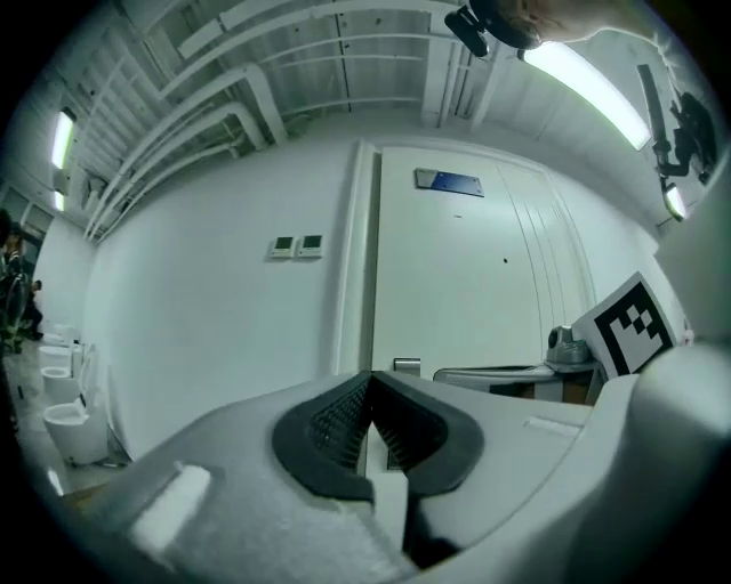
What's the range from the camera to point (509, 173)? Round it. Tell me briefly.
Close to 65 cm.
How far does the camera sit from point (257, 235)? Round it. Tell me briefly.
Approximately 60 cm.
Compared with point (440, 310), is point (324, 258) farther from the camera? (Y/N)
Y
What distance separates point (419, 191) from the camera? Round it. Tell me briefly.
Maybe 60 cm.
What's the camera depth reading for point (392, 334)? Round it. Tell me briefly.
Roughly 46 cm from the viewpoint.
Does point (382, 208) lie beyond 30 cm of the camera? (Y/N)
Y
